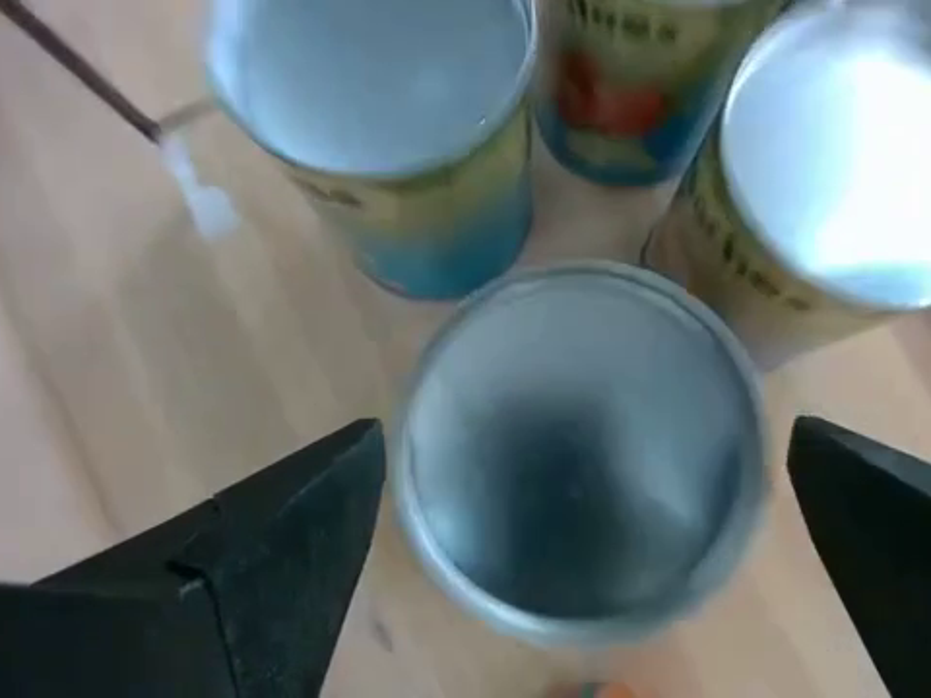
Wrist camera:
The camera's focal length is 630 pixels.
What gripper opening do I need for the silvery-topped round tin can (centimeters)? A rough figure will do.

7 centimetres

Tell me how far into the scene the bright-topped tin sits, measured from the camera. I need it in centimeters. A rough figure will do.

It's roughly 12 centimetres from the lens.

what is distance between the silvery-topped round tin can at (x=577, y=456) and the bright-topped tin at (x=866, y=165)
I need it in centimeters. A rough figure will do.

It comes to 8 centimetres.

Work out how far the silvery-topped round tin can is from the camera's viewpoint. I need it in centimeters. A rough figure will do.

Looks like 11 centimetres.

